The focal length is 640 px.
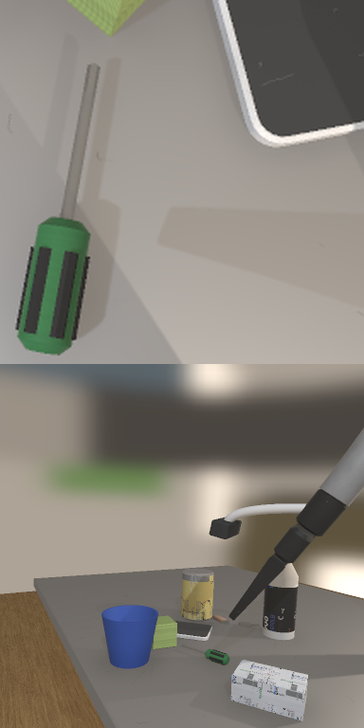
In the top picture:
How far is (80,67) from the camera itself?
21.7 centimetres

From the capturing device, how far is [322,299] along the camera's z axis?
223 mm

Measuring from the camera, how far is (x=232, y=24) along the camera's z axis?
8.85 inches

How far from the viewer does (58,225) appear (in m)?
0.189

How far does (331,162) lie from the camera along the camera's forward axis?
9.16 inches
